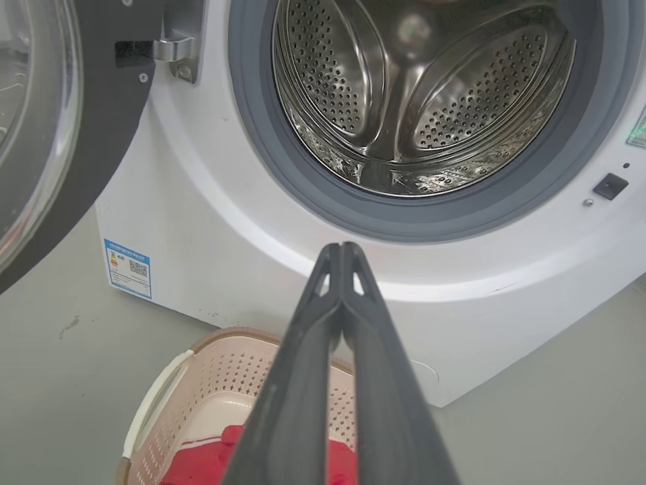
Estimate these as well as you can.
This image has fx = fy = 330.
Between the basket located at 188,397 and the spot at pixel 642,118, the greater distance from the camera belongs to the basket located at 188,397.
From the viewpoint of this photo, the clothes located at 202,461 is 43 centimetres away.
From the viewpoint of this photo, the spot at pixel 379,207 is 41 centimetres away.
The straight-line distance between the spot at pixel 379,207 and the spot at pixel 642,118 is 26 centimetres.
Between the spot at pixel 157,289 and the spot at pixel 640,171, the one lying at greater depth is the spot at pixel 157,289.
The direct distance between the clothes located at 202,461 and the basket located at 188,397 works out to 8 centimetres.
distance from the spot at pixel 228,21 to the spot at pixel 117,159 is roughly 16 centimetres
